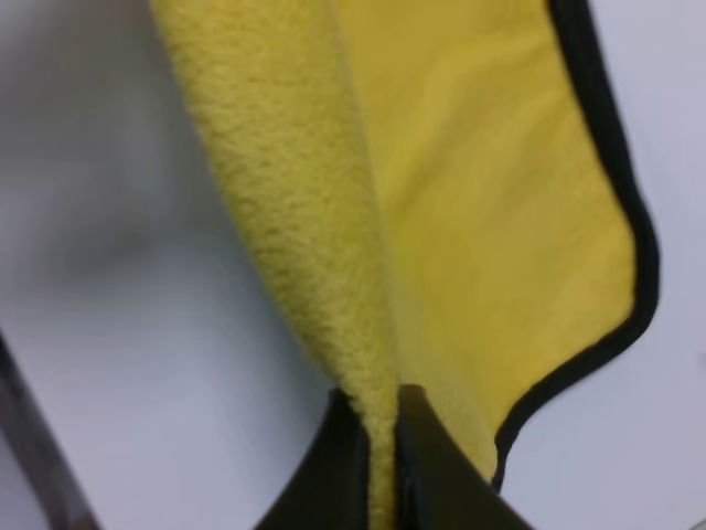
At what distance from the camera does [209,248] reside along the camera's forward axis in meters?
0.268

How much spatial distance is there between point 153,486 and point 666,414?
225 millimetres

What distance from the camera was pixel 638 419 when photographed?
0.304m

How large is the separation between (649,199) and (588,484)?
0.424 ft

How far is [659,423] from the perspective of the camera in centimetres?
30.6

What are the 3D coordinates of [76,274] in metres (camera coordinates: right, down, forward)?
(-0.108, 0.003, 0.263)

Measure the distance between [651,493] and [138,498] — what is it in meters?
0.225

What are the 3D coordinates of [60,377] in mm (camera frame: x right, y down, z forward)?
(-116, 44, 266)

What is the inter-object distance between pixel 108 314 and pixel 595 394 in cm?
21.0

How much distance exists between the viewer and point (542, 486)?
0.988 feet

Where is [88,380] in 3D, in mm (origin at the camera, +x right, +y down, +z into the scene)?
(-105, 45, 268)

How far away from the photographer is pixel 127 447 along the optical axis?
27.1 centimetres

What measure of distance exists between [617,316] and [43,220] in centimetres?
23.8

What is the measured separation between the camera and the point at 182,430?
0.273m

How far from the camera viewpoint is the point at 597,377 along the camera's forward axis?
30.0 cm

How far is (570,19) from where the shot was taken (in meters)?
0.271

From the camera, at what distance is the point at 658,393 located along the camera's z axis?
0.304 meters

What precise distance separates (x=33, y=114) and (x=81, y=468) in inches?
5.45
